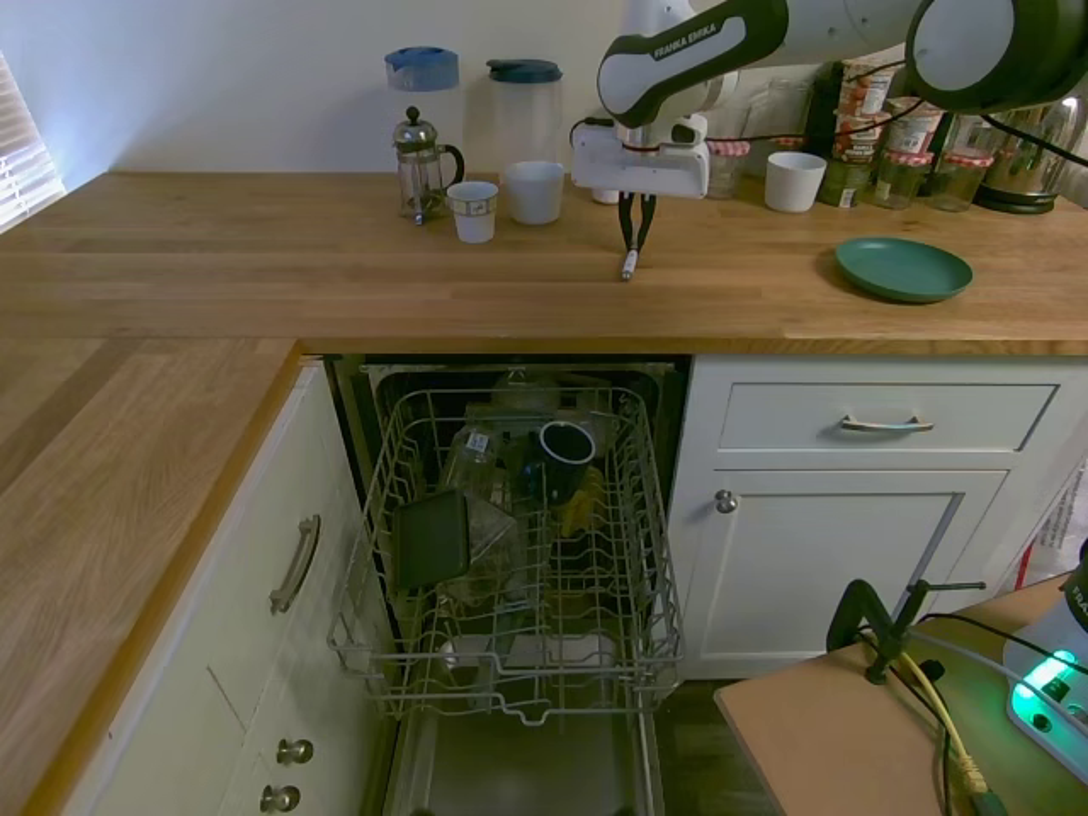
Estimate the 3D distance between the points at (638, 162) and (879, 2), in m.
0.419
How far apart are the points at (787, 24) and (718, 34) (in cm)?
6.8
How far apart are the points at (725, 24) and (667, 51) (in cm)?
7.3
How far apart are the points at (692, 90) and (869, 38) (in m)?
0.220
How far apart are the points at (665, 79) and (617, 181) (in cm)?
26.0
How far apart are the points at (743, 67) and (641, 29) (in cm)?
22.0
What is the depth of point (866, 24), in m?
0.589
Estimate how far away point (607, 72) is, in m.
0.771
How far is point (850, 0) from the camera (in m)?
0.582
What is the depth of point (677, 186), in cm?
95.9
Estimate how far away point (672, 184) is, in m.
0.960
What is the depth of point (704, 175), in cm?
93.6
